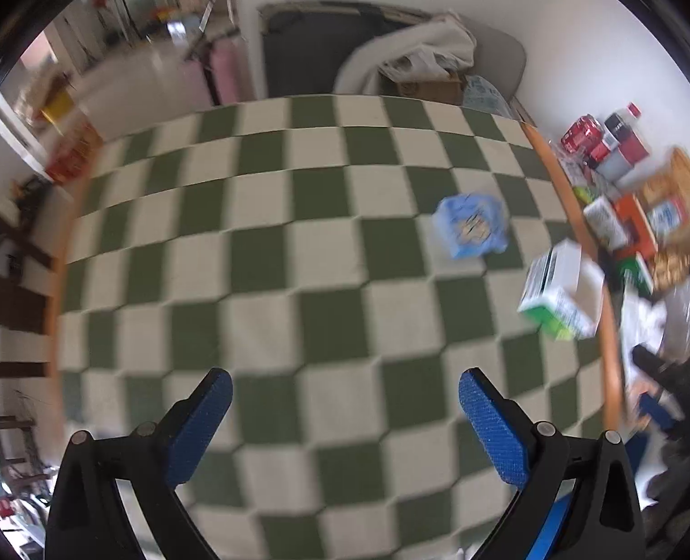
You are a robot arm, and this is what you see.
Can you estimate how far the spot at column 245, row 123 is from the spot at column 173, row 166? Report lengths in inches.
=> Straight line: 4.9 in.
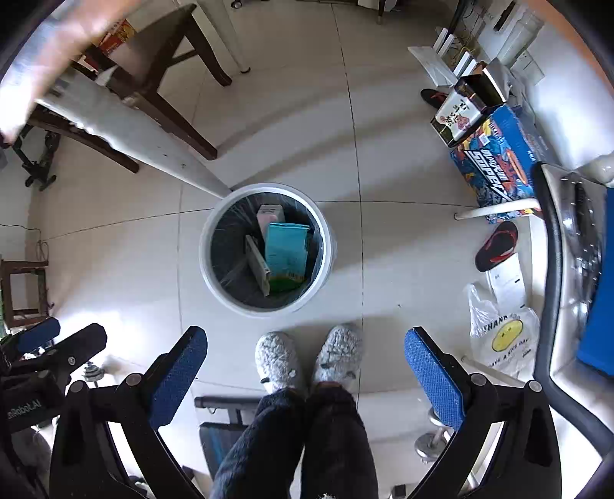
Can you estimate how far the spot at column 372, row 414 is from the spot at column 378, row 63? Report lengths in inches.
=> Straight line: 50.3 in.
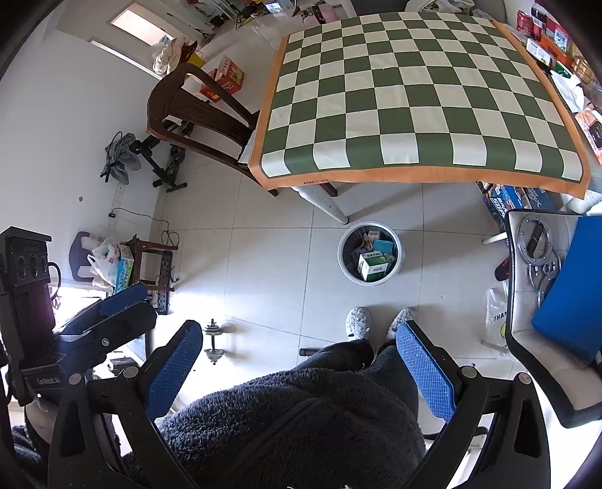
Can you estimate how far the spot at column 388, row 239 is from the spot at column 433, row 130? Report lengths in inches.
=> Straight line: 22.5 in.
